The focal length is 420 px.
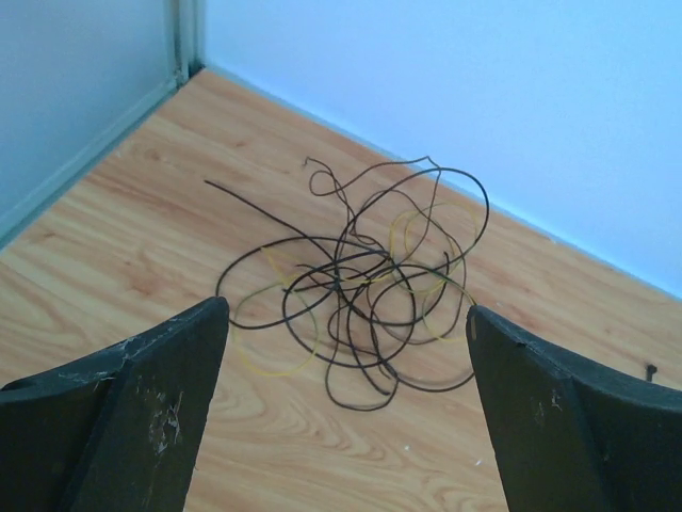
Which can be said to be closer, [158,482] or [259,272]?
[158,482]

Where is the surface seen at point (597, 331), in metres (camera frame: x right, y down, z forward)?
(0.278, 0.079, 0.459)

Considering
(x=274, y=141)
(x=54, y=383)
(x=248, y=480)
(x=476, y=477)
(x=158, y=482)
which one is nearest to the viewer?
(x=54, y=383)

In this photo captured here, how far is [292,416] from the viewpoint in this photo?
0.32m

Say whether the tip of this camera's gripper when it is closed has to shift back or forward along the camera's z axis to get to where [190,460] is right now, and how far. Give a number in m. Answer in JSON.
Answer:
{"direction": "back", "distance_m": 0.032}

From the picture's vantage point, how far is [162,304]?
0.34 meters

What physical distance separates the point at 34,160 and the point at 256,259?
0.709 ft

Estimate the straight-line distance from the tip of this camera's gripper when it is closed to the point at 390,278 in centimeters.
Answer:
27.3

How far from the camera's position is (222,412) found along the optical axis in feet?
1.02

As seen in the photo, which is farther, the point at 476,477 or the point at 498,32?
the point at 498,32

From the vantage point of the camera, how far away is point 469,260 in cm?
46.1

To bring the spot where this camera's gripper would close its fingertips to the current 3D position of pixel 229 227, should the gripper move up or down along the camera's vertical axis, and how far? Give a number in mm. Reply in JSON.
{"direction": "up", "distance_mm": 49}

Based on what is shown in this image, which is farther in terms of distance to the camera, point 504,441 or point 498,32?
point 498,32

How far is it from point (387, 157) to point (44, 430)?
0.49 m

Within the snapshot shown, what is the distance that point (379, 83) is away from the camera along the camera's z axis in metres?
0.47

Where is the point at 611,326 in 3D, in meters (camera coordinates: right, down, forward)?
(0.301, 0.076, 0.470)

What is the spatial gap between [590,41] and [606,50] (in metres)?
0.02

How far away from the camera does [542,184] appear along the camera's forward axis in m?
0.49

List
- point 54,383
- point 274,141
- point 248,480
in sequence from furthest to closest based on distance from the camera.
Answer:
point 274,141
point 248,480
point 54,383

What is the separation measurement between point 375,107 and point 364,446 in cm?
36.9

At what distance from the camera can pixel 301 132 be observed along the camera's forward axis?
19.38 inches

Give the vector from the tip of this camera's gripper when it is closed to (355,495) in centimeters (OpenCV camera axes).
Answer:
(0.7, 15.7, 15.8)

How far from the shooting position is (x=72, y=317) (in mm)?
317

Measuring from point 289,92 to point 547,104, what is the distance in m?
0.30

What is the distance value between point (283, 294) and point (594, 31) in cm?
36.0

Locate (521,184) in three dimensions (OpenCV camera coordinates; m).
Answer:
(0.210, -0.091, 0.500)

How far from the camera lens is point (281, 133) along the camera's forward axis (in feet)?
1.58
